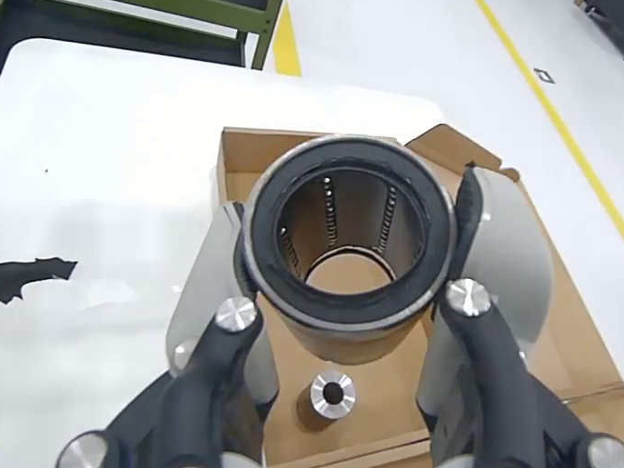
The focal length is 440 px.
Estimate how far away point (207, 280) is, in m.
0.099
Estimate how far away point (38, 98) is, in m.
0.462
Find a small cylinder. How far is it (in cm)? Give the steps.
Pixel: (328, 399)
Edges: (309, 385), (341, 417)
Apparent size = sqrt((341 - 309)^2 + (417 - 385)^2) = 45 px
Actual size: about 3.6 cm
Distance from the camera = focal length * actual size / apparent size = 440 * 3.6 / 45 = 35.2 cm
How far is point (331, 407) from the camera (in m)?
0.345
